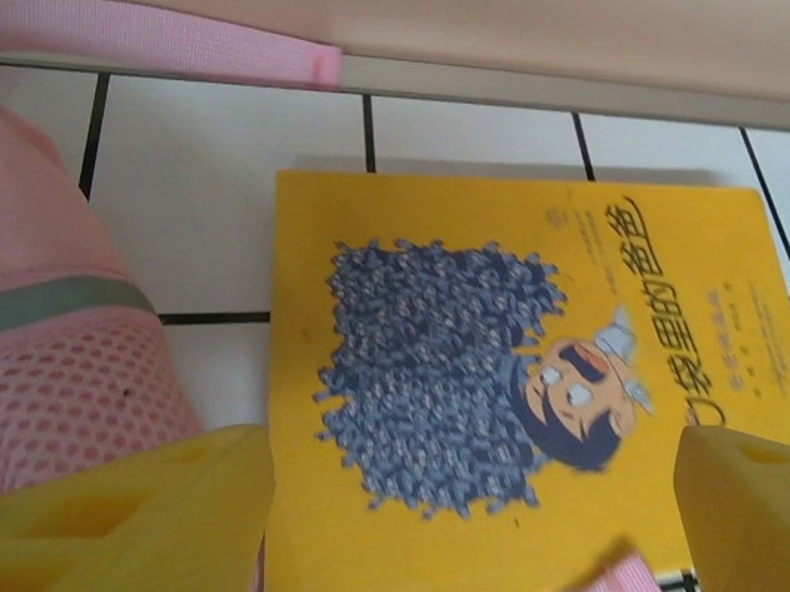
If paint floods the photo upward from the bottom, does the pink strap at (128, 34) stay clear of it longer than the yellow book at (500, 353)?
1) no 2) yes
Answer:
2)
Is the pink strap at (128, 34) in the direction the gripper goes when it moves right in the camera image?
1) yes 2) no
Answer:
2)
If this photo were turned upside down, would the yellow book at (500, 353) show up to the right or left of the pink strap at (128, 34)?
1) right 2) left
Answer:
2)
